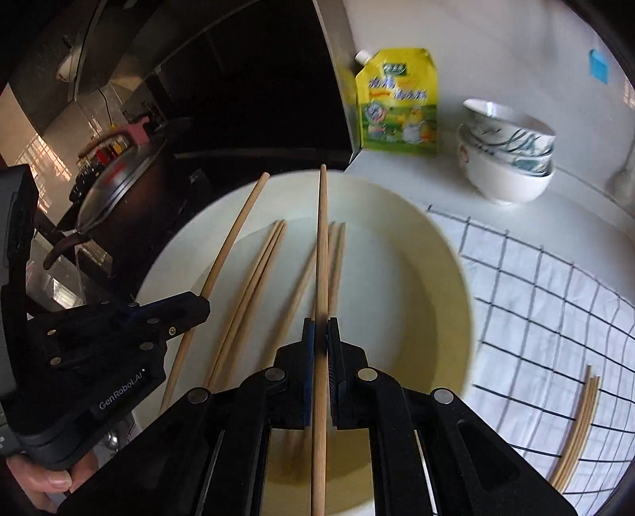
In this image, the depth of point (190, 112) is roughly 433 millimetres.
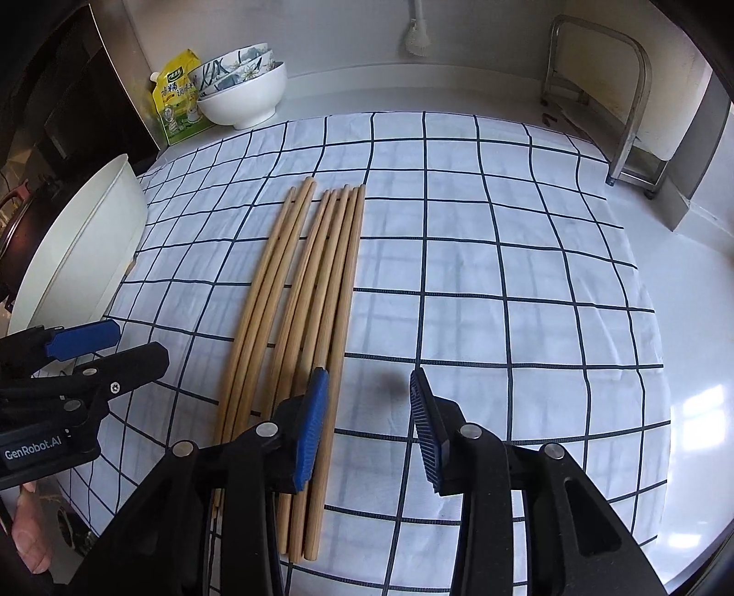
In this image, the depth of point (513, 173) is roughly 195 millimetres.
